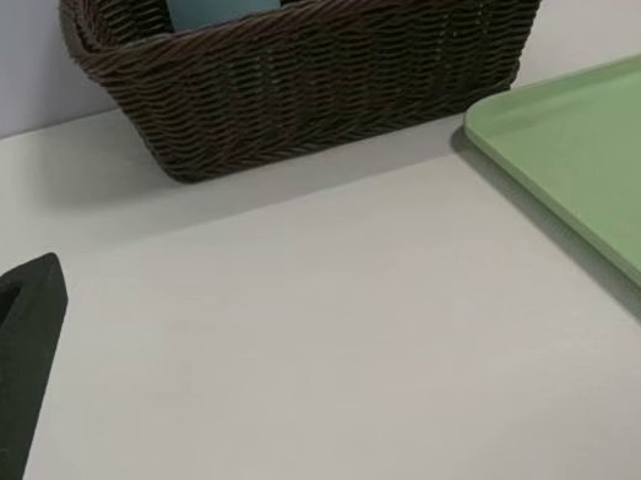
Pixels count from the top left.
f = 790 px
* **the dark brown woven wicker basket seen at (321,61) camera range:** 0.457 m.
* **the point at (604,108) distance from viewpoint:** 0.484 m.
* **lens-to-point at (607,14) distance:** 0.624 m.
